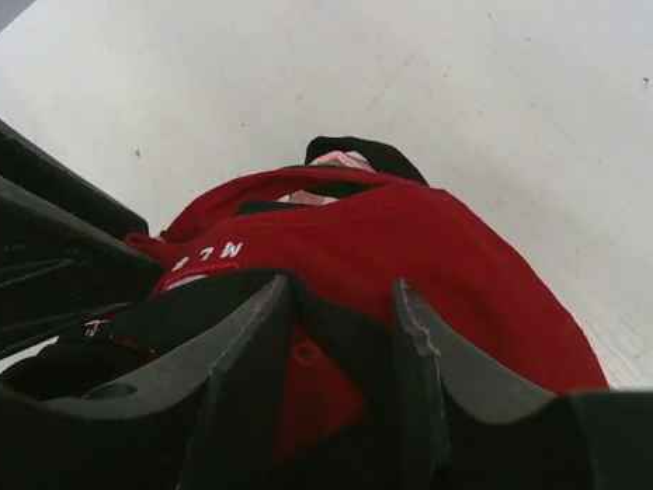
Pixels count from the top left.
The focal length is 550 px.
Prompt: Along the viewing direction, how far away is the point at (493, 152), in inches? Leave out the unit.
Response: 15.0

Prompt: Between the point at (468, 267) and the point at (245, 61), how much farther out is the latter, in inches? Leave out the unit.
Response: 12.7

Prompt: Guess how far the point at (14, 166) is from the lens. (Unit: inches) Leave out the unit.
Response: 7.5

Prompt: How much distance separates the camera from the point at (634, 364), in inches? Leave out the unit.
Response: 12.6

